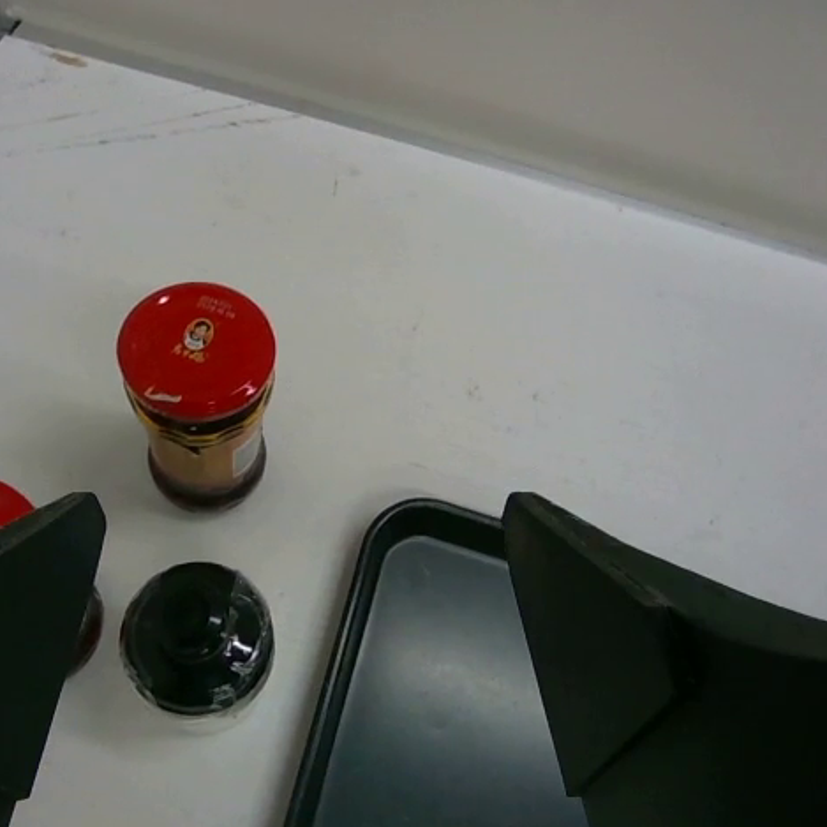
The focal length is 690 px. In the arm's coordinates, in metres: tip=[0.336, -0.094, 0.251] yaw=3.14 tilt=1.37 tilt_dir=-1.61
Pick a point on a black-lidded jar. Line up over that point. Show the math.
Black-lidded jar: at (196, 639)
Going straight down, the gripper lands at: (260, 629)
Offset right in the picture ~ -0.023 m
Offset up in the picture ~ -0.006 m
Picture right, in the arm's axes = (cos(yaw), sin(yaw)) = (cos(3.14), sin(3.14)) = (-1.000, 0.002)
Picture up, in the arm's axes = (-sin(yaw), cos(yaw)) = (-0.002, -1.000)
Move = offset right * picture right + offset up * picture up = -0.023 * (-1.000, 0.002) + (-0.006) * (-0.002, -1.000) = (0.023, 0.006) m
Target = tip + move = (0.336, -0.094) + (0.023, 0.006) = (0.359, -0.088) m
Length of the move = sqrt(0.023**2 + 0.006**2) = 0.024 m
Lined up to begin with (within 0.02 m)? 0.024 >= 0.02, so no
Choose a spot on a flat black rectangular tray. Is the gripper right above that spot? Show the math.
Flat black rectangular tray: at (441, 741)
Going straight down, the gripper lands at: (260, 629)
Offset right in the picture ~ 0.104 m
Offset up in the picture ~ -0.032 m
Picture right, in the arm's axes = (cos(yaw), sin(yaw)) = (cos(3.14), sin(3.14)) = (-1.000, 0.002)
Picture up, in the arm's axes = (-sin(yaw), cos(yaw)) = (-0.002, -1.000)
Move = offset right * picture right + offset up * picture up = 0.104 * (-1.000, 0.002) + (-0.032) * (-0.002, -1.000) = (-0.104, 0.032) m
Target = tip + move = (0.336, -0.094) + (-0.104, 0.032) = (0.232, -0.062) m
Length of the move = sqrt((-0.104)**2 + 0.032**2) = 0.109 m
Lined up (within 0.02 m)? 0.109 >= 0.02, so no
